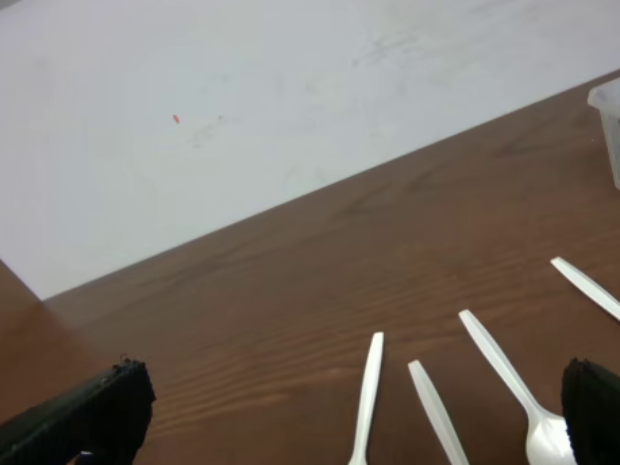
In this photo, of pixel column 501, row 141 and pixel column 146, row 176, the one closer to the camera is pixel column 501, row 141.
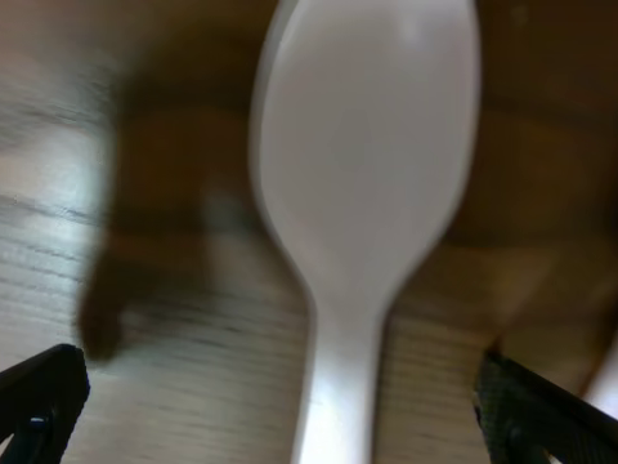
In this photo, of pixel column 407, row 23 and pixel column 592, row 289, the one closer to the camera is pixel column 407, row 23.
